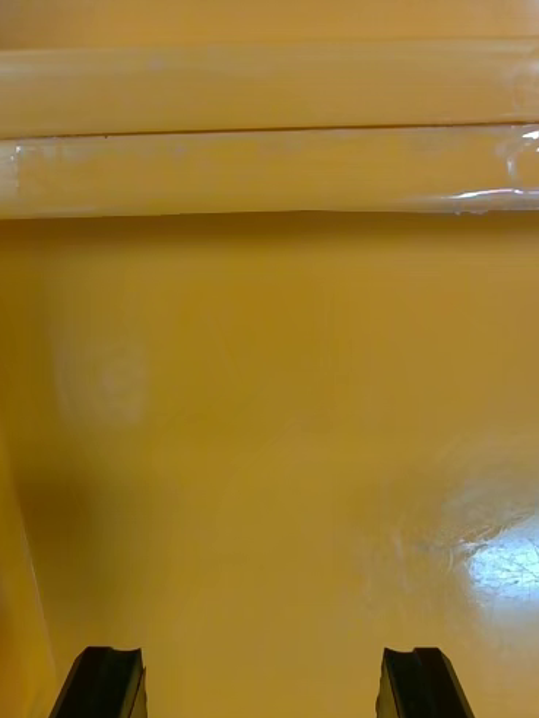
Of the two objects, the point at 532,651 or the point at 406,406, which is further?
the point at 532,651

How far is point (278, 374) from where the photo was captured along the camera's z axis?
0.199 m

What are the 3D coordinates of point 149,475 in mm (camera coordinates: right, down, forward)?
(-44, 43, 212)

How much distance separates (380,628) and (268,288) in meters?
0.150

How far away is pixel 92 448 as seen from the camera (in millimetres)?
208

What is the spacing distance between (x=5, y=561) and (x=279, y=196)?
17.5 cm

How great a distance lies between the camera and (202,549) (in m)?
0.222

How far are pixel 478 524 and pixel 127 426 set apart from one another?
0.450ft

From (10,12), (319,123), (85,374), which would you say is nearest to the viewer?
(319,123)

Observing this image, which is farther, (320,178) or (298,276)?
(298,276)

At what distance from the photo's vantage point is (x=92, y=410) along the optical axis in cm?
20.4

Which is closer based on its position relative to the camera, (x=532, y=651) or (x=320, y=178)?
(x=320, y=178)

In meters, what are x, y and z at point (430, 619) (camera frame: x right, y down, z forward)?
(0.066, 0.108, 0.233)

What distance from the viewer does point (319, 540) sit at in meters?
0.221

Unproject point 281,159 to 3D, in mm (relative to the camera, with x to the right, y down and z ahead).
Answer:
(2, -39, 115)

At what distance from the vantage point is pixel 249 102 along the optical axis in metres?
0.111

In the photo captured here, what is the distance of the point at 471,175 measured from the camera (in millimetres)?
116

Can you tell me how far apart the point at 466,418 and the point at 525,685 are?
135 mm

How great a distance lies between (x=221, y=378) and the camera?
0.200 m

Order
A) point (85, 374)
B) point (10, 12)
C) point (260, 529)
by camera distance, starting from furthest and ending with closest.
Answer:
point (260, 529) → point (85, 374) → point (10, 12)

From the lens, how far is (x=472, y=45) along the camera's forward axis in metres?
0.109

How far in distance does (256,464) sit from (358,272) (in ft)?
0.256

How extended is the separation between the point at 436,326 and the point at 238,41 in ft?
0.346
